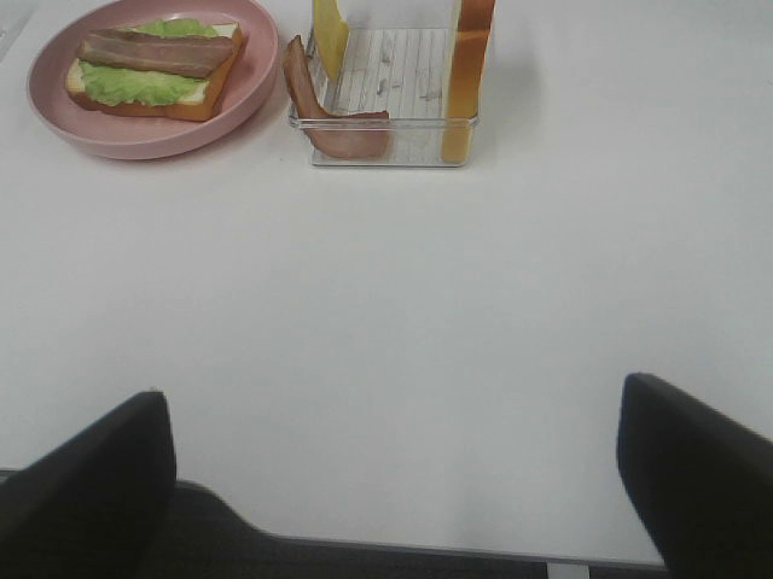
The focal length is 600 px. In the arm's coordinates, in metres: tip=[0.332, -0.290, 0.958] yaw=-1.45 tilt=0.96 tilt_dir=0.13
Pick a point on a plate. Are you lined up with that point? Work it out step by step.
Plate: pixel (105, 135)
Spot straight below the gripper: (382, 576)
Error right in the image: about -0.213 m
Error up in the image: about 0.313 m
Image right, in the arm's axes = (cos(yaw), sin(yaw)) = (cos(-1.45), sin(-1.45)) = (0.121, -0.993)
Image up, in the arm's axes = (-sin(yaw), cos(yaw)) = (0.993, 0.121)
Move = error right * image right + error up * image up = -0.213 * (0.121, -0.993) + 0.313 * (0.993, 0.121) = (0.285, 0.249) m
New position = tip + move = (0.332, -0.290) + (0.285, 0.249) = (0.617, -0.041) m
Distance to move = sqrt(0.285^2 + 0.249^2) = 0.378 m
Lined up (within 0.02 m)? 0.378 >= 0.02, so no
